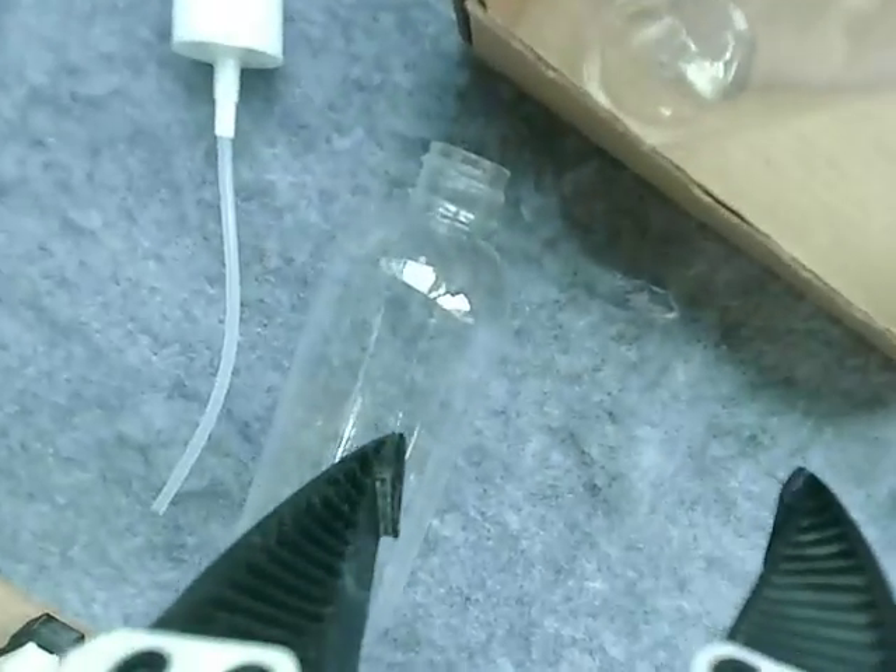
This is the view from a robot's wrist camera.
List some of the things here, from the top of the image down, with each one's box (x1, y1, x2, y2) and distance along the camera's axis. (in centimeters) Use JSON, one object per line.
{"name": "cardboard box", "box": [455, 0, 896, 356], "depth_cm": 14.5}
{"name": "white pump dispenser", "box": [153, 0, 284, 514], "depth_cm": 13.0}
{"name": "clear plastic bottle", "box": [585, 0, 755, 125], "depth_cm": 14.0}
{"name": "clear plastic bottle", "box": [241, 143, 510, 629], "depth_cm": 15.8}

